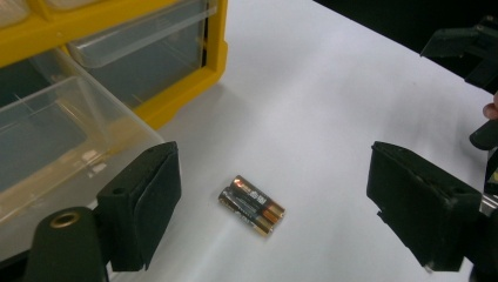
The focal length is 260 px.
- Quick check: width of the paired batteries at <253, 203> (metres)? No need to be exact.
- 0.03 m
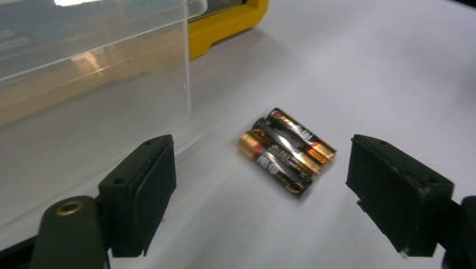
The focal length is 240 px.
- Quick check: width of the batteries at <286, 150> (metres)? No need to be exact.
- 0.05 m
